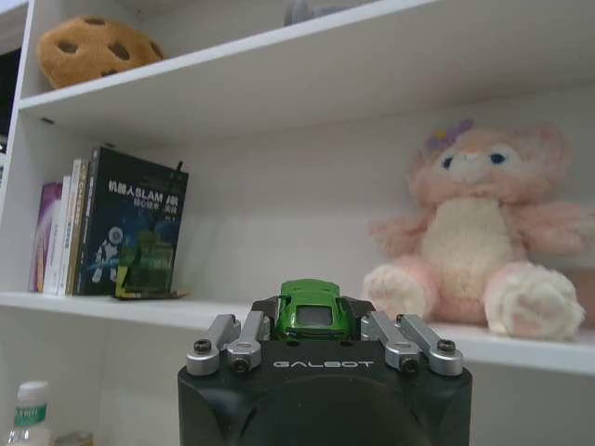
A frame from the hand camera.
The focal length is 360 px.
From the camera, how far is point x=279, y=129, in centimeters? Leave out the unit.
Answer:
68.9
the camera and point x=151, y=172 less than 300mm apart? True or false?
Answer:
False.
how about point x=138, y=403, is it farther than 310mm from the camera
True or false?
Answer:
True.
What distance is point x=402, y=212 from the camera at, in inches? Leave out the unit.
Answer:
22.7
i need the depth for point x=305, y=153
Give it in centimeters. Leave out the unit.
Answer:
66.6
